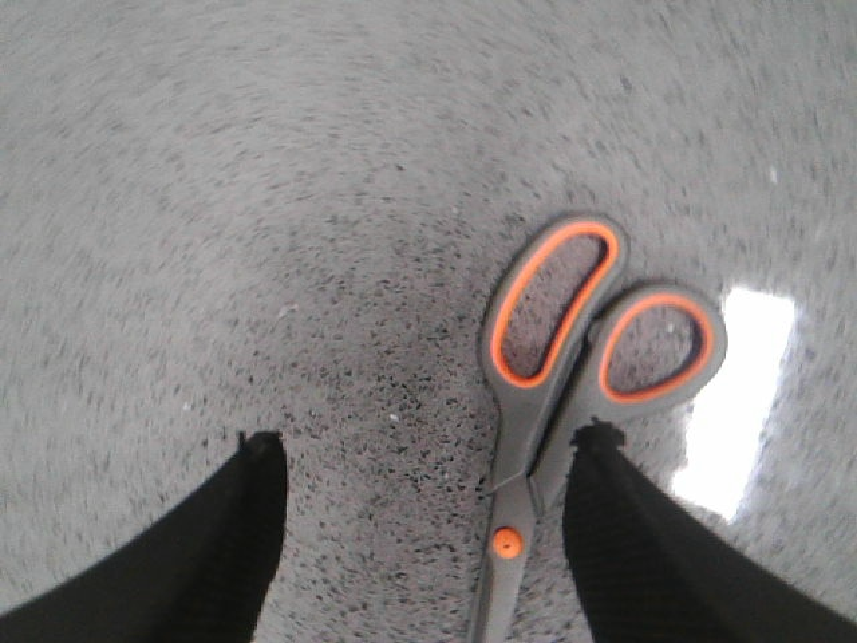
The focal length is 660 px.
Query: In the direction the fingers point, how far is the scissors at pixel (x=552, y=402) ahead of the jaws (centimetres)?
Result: 10.9 cm
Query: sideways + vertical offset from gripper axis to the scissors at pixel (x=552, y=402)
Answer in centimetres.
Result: right 4.6 cm, down 4.7 cm
